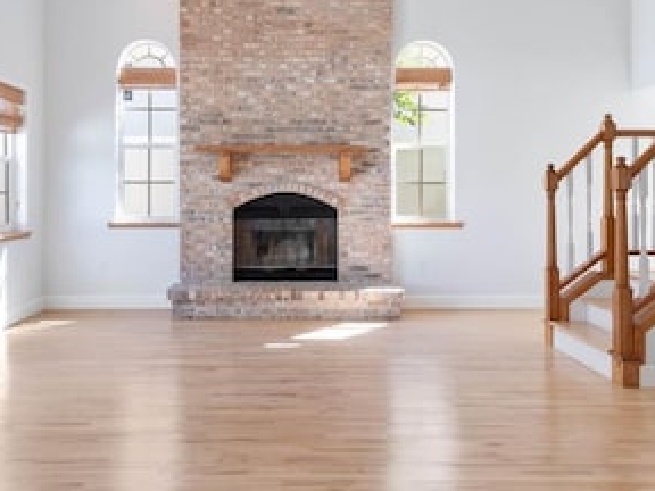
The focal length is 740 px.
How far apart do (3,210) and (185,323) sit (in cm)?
196

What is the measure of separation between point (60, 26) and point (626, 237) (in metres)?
5.64

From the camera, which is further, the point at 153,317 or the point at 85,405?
the point at 153,317

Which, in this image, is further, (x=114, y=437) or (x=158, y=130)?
(x=158, y=130)

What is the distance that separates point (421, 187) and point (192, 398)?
13.9 ft

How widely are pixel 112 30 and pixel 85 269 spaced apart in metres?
2.45

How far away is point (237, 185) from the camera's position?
7.45 m

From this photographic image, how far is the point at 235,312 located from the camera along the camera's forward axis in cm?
700

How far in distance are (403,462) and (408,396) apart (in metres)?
1.08

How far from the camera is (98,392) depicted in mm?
4395

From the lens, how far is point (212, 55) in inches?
288

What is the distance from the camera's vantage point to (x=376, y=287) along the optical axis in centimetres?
725

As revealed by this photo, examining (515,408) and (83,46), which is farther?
(83,46)

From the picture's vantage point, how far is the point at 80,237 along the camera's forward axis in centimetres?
744

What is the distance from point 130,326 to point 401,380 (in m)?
2.85

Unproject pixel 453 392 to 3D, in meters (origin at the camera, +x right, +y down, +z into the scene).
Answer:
(0.73, 0.84, 4.50)

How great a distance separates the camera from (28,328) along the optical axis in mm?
6410

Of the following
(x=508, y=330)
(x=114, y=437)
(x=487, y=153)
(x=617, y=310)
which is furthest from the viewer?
(x=487, y=153)

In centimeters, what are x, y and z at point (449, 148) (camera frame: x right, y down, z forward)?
(125, -102, 776)

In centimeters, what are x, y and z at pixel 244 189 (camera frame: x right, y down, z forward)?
(-85, -57, 746)

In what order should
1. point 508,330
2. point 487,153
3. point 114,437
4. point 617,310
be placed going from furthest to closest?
point 487,153 → point 508,330 → point 617,310 → point 114,437

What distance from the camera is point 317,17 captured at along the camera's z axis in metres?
7.36

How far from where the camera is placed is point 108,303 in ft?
24.7
